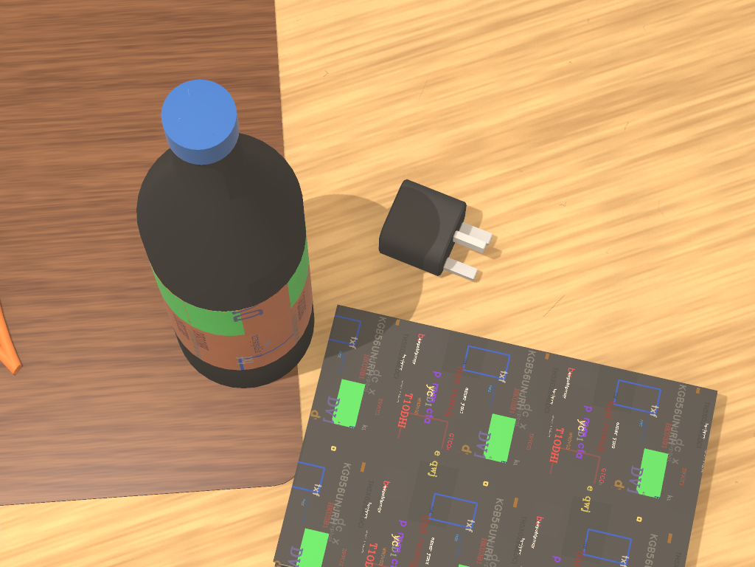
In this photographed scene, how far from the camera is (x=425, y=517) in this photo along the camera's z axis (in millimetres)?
1009

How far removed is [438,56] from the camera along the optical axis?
3.621ft

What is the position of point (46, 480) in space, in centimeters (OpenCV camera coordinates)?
(-17.6, 10.5, 103.0)

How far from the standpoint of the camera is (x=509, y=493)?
101.3 centimetres

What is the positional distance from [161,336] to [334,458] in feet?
0.393

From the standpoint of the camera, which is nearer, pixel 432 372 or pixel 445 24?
pixel 432 372

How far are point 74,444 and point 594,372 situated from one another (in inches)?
11.06

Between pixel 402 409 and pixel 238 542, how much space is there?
112 mm

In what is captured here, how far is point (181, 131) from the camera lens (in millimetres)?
766

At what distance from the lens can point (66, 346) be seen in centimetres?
105.1

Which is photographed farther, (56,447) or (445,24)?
(445,24)

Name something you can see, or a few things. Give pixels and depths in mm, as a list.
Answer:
- charger (429,231): 1036 mm
- bottle (227,242): 844 mm

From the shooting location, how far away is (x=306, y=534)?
1.006 m

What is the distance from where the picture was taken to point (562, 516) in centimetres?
101.0

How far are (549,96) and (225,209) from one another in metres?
0.323

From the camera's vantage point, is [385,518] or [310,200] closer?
[385,518]

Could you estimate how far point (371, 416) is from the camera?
102.5cm

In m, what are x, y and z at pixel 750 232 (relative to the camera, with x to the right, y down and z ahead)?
(0.207, -0.028, 1.074)
